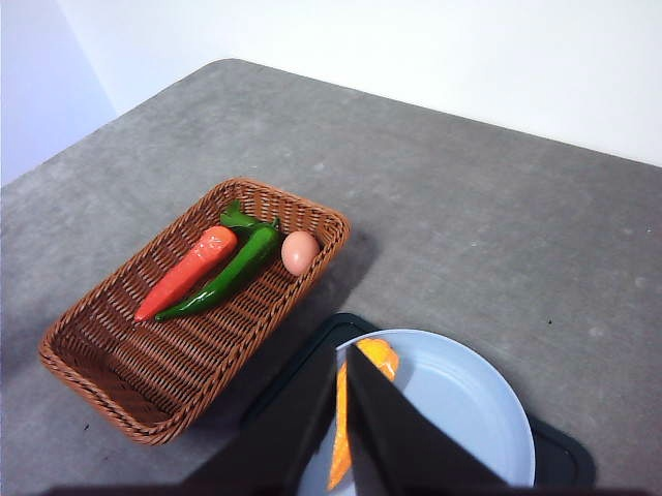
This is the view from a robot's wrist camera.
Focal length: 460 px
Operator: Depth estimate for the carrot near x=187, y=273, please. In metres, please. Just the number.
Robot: 0.517
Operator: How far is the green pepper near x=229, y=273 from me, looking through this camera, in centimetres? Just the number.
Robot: 50.8
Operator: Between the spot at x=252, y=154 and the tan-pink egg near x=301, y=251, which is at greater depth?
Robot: spot at x=252, y=154
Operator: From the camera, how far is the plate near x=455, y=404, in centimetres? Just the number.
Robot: 40.9
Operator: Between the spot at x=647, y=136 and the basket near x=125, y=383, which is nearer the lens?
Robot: basket near x=125, y=383
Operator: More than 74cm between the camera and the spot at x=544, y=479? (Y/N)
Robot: N
